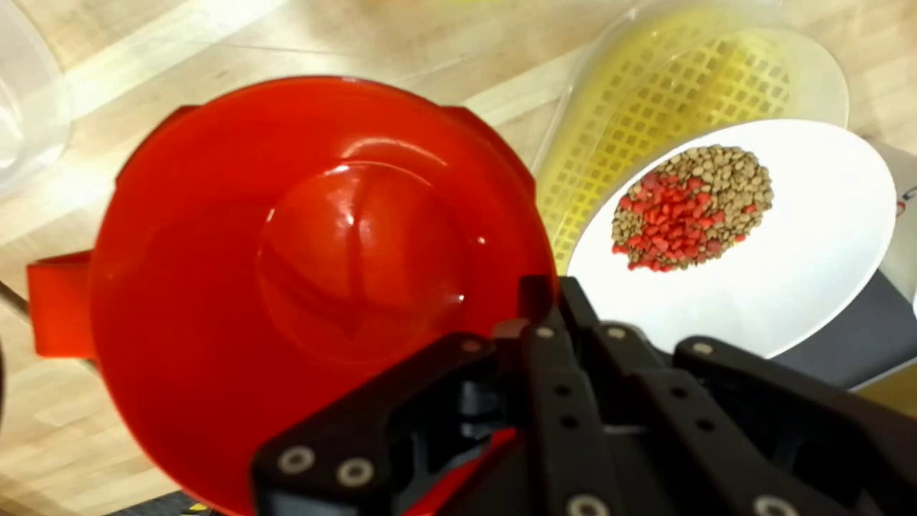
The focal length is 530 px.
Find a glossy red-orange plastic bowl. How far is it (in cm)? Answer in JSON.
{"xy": [323, 237], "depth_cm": 21.0}
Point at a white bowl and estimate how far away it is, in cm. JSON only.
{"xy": [756, 299], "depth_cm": 34.4}
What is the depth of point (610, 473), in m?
0.07
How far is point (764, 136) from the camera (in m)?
0.26
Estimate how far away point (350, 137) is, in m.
0.18
